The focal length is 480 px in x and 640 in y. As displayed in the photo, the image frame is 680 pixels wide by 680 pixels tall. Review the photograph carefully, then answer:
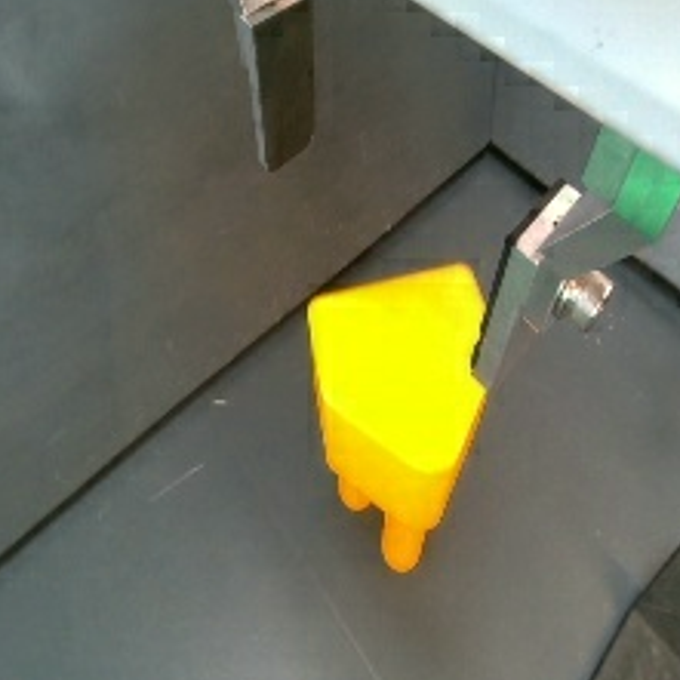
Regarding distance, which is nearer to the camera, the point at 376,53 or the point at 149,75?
the point at 149,75

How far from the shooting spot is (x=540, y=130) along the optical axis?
0.338m

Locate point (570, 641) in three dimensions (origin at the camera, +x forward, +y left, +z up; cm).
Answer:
(21.4, -10.4, -10.2)

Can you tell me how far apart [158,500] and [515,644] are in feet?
0.593

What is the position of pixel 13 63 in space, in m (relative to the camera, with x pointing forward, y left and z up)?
(0.223, 0.151, 0.096)

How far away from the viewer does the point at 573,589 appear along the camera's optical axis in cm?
22.3

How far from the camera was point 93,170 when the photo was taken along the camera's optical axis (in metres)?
0.240

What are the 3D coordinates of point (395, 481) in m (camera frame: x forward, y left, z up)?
(0.160, -0.018, -0.035)

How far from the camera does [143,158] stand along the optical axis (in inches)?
9.85

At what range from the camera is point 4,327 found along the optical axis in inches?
8.93

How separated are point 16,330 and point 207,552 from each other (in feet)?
0.396

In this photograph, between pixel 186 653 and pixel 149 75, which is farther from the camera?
pixel 149 75

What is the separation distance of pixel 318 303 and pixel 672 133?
0.408 feet

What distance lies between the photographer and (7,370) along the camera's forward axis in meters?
0.228

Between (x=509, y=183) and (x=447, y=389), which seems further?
(x=509, y=183)

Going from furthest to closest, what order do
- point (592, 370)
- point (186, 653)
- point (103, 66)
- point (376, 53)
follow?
point (376, 53), point (592, 370), point (103, 66), point (186, 653)

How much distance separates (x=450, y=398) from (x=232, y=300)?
15.8 cm

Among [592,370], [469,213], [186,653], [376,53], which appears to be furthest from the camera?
[469,213]

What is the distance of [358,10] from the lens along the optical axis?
0.984 ft

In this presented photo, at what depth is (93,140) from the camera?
0.239m

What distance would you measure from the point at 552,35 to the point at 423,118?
0.274 m

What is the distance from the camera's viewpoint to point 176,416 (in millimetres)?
271

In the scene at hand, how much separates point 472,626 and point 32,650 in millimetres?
200
